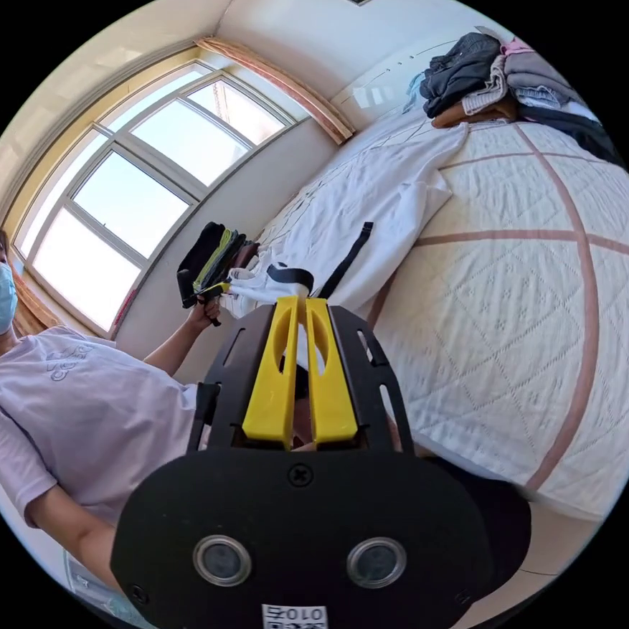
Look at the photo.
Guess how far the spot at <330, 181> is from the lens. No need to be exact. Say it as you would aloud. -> seventy-one centimetres
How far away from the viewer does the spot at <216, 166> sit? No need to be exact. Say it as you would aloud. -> one hundred thirty-two centimetres
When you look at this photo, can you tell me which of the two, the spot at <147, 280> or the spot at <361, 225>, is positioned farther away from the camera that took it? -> the spot at <147, 280>
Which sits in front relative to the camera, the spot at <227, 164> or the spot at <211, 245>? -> the spot at <211, 245>
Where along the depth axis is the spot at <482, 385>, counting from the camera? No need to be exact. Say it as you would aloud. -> ten centimetres
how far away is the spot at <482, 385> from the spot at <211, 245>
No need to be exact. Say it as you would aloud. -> one hundred nine centimetres
